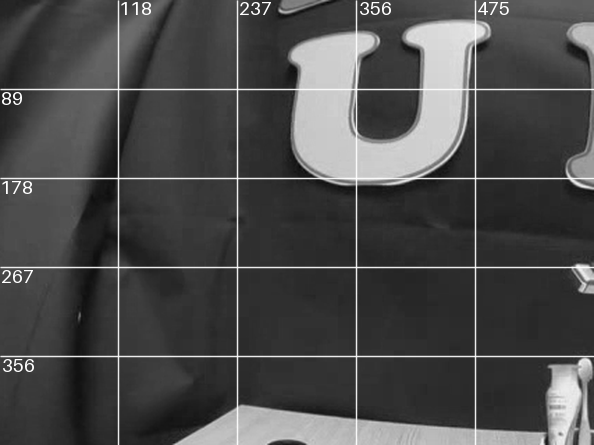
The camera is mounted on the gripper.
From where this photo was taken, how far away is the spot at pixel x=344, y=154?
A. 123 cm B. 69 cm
B
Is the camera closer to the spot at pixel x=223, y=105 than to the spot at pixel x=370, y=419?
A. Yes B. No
B
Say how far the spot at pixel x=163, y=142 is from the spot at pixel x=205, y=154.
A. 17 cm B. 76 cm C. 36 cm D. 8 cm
D
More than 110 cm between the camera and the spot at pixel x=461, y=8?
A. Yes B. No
B
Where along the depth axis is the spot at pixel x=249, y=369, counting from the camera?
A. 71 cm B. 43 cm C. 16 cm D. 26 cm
A
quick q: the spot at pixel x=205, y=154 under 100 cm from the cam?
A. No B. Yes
B
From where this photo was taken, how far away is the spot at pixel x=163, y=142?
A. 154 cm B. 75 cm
B
